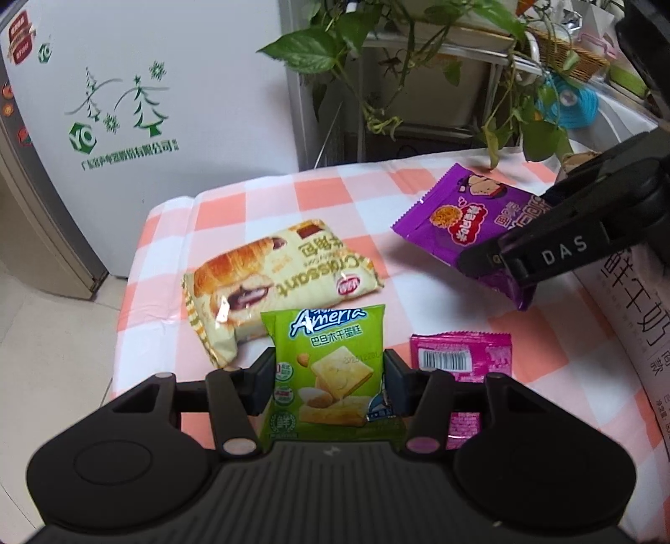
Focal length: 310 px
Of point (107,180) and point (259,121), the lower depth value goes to point (259,121).
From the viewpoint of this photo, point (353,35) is 22.7 centimetres away.
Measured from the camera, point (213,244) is 27.4 centimetres away.
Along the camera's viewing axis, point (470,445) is 5.6 centimetres out.
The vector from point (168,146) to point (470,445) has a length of 42.0 centimetres.
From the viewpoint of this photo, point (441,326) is 20.1 centimetres away.
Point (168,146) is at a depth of 33.3 centimetres.
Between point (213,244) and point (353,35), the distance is 24.1 centimetres.
